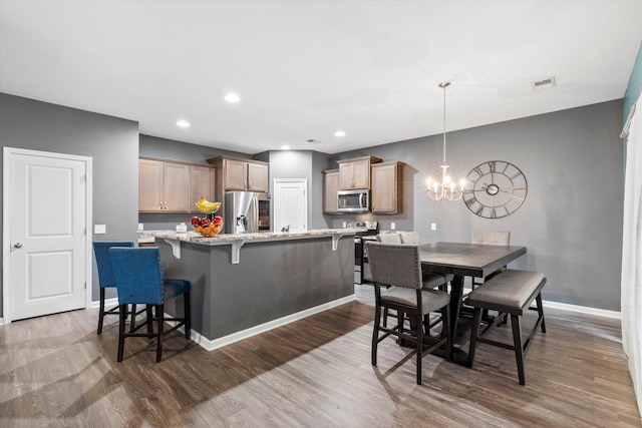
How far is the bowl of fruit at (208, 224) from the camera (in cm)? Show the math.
Opposite edges: (190, 223), (223, 223)
Physical size: about 29.6 cm
Size in pixels = 223 - 190 = 33 px
Focal length: about 290 px
Depth = focal length * physical size / size in pixels = 290 * 29.6 / 33 = 260.1 cm
